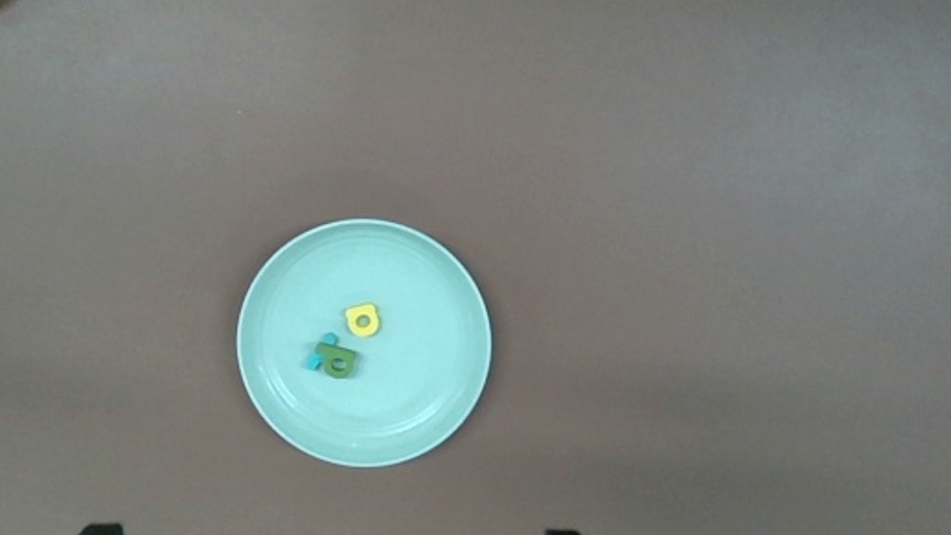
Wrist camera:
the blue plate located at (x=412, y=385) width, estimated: 19.8 centimetres.
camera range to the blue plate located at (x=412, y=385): 58.1 centimetres.
